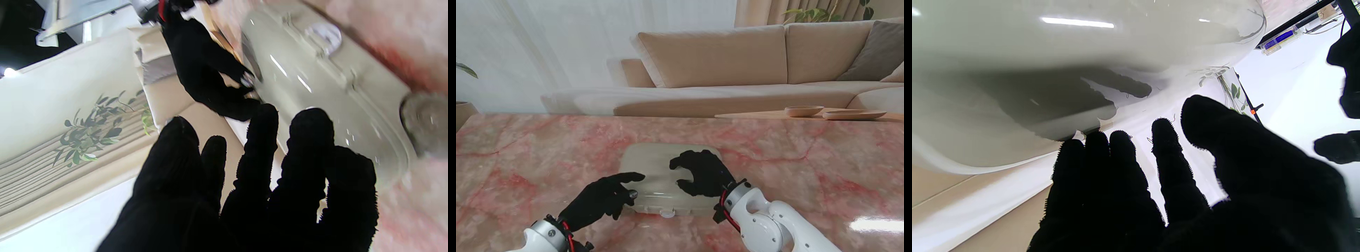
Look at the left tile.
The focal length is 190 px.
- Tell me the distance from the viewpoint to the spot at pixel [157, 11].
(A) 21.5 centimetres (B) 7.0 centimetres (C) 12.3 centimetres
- (A)
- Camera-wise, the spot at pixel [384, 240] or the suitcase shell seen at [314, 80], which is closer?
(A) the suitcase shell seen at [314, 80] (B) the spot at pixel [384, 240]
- (A)
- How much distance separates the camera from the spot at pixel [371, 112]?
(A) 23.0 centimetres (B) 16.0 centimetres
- (B)
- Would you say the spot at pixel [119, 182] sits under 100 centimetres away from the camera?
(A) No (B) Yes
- (B)
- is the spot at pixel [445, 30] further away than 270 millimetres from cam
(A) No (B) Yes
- (A)
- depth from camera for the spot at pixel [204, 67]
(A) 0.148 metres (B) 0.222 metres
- (B)
